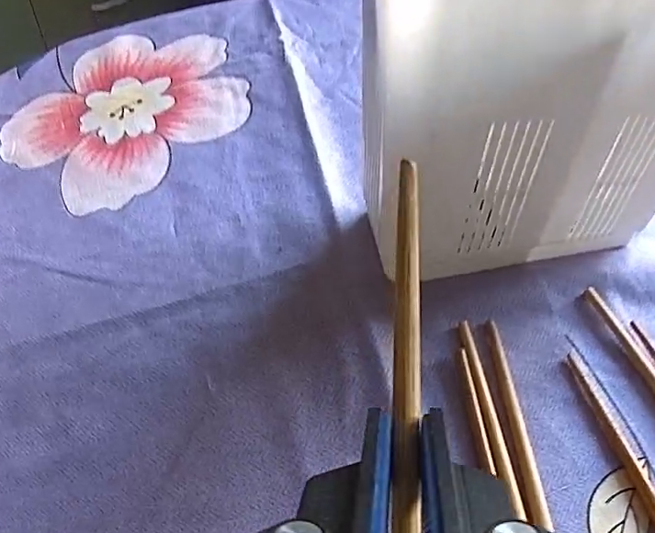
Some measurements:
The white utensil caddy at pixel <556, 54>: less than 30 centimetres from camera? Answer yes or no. Yes.
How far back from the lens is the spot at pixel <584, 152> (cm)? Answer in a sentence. Seen from the camera, the spot at pixel <584, 152> lies at a depth of 18.6 centimetres.
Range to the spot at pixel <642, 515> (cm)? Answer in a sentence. The camera is separated from the spot at pixel <642, 515> by 18.4 centimetres.
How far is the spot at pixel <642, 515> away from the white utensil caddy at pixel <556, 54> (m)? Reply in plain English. Straight-line distance, the spot at pixel <642, 515> to the white utensil caddy at pixel <556, 54>: 0.177 metres.
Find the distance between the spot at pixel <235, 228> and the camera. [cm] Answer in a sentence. In camera coordinates, the spot at pixel <235, 228> has a depth of 27.2 centimetres.
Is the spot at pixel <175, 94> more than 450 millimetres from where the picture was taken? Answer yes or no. No.
